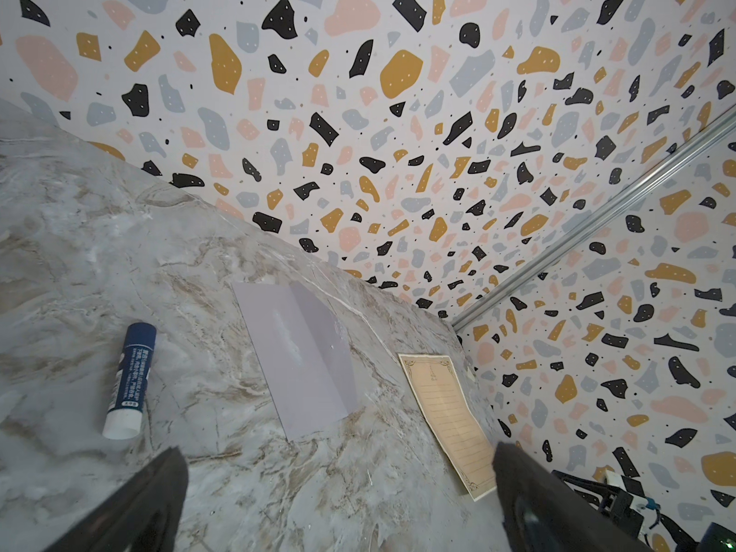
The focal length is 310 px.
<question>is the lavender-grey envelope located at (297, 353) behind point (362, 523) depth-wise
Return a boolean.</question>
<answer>true</answer>
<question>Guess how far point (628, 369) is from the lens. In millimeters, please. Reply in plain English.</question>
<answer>Point (628, 369) lies at roughly 706 mm from the camera.</answer>
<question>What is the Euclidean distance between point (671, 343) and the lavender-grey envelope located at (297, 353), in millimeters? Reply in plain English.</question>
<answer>The estimated distance from the lavender-grey envelope located at (297, 353) to point (671, 343) is 757 mm.</answer>
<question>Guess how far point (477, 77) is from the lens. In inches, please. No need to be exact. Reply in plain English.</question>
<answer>Measured from the camera, point (477, 77) is 21 in away.</answer>
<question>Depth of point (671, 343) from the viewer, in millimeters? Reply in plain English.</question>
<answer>The estimated depth of point (671, 343) from the camera is 678 mm.</answer>
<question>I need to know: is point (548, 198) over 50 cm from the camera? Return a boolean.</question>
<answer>true</answer>
